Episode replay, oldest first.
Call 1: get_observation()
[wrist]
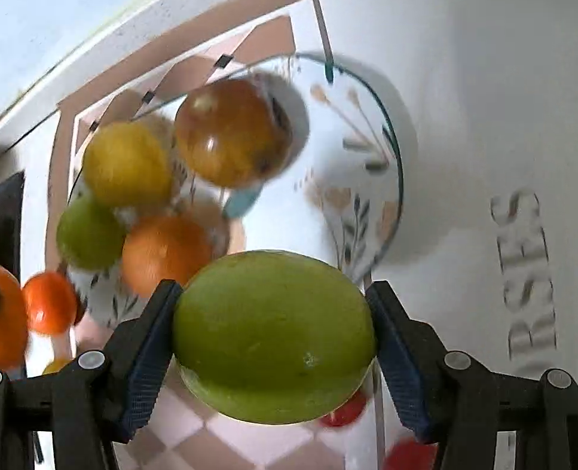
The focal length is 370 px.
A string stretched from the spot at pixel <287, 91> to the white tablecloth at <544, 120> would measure 0.15 m.
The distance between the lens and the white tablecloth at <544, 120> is 0.16 m.
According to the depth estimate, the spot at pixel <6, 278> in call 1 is 0.14 m from the camera.
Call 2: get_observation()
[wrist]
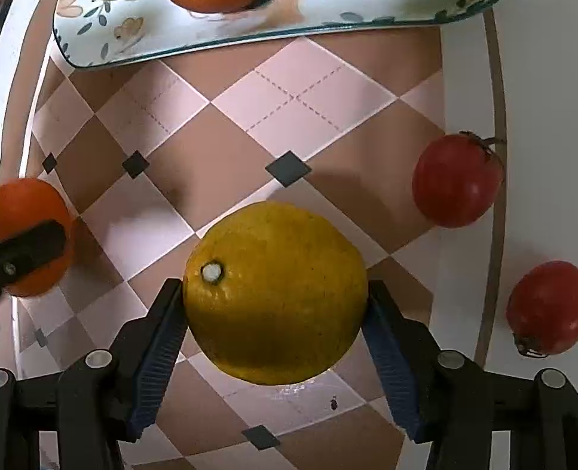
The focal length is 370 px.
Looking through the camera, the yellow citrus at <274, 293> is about 0.09 m away.
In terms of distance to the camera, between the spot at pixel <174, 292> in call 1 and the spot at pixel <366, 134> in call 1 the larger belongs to the spot at pixel <366, 134> in call 1.
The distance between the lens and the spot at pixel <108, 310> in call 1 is 0.26 m.
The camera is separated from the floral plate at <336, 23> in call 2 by 0.11 m.
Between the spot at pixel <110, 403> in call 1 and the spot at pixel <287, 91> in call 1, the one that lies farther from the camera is the spot at pixel <287, 91> in call 1.
